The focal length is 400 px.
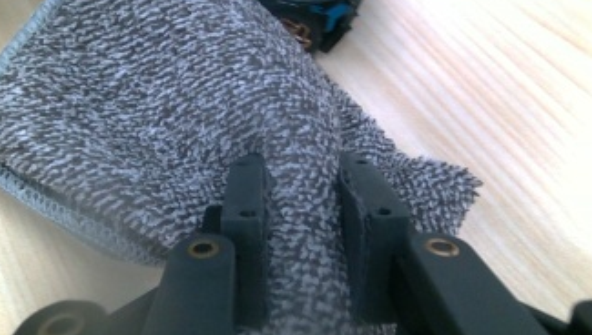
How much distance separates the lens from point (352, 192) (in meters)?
0.082

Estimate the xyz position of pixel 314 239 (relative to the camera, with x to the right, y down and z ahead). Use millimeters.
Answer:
(3, 14, 81)

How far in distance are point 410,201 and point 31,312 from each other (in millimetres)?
111

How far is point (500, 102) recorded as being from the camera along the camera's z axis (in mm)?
159

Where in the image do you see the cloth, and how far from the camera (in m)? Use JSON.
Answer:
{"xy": [152, 99], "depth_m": 0.096}

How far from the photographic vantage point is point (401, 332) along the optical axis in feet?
0.231

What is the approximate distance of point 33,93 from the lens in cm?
9.0

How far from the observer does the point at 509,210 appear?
0.141 meters

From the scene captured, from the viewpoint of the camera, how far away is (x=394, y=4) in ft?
0.574

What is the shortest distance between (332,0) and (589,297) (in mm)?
124

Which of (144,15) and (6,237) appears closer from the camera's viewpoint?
(144,15)

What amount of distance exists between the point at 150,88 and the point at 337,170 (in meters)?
0.050

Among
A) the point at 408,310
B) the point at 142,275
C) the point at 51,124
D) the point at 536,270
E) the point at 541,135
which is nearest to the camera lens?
the point at 408,310

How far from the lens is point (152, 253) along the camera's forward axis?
0.290 feet

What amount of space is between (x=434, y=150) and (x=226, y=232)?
10.1 cm

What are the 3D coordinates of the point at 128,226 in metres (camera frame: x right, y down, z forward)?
(-0.037, 0.013, 0.084)

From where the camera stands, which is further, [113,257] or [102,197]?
[113,257]

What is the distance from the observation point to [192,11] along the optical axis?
99 mm
